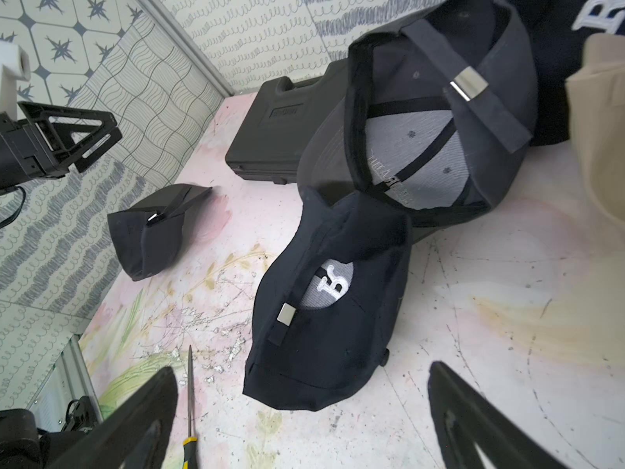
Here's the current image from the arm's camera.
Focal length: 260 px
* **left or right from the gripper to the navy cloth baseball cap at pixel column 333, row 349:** right
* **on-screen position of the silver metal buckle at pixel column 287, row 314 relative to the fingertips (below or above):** above
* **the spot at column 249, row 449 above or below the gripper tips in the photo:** below
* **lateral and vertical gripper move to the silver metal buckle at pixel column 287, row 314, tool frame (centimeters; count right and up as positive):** [-1.5, -12.9]
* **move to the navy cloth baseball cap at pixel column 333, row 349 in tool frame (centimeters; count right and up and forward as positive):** [3.6, -15.0, 14.0]
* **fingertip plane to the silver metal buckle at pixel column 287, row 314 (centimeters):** 16.8
